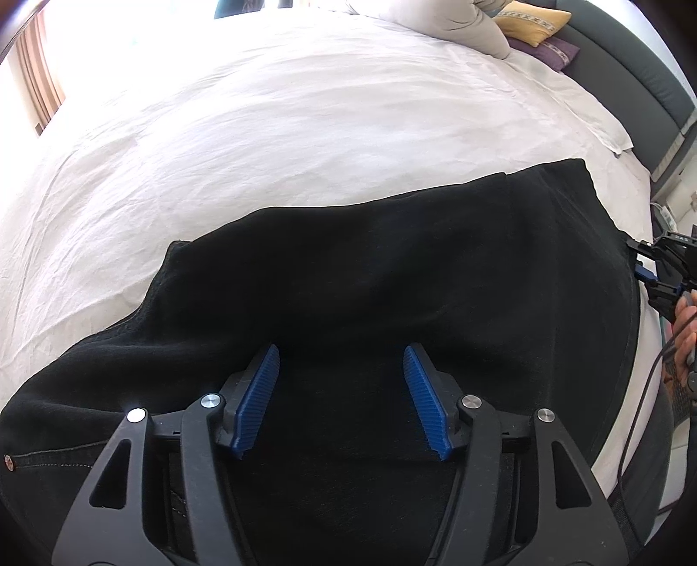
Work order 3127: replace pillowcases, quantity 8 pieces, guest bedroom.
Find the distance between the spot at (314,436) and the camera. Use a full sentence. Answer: From the look of it, the spot at (314,436) is 109mm from the camera.
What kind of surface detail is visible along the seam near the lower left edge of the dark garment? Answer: A line of light-coloured stitching is visible along the seam.
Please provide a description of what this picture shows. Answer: A black garment lies spread across a bed with a white sheet, with a gripper with blue-padded fingers in the foreground and another gripper held by a hand at the right edge.
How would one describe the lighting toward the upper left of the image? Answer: Very bright and overexposed
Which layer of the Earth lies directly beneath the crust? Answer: The mantle lies directly beneath the Earth's crust.
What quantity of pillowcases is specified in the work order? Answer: 8 pieces
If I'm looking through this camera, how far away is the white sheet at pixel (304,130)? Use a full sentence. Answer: In this image, the depth of the white sheet at pixel (304,130) is roughly 227mm.
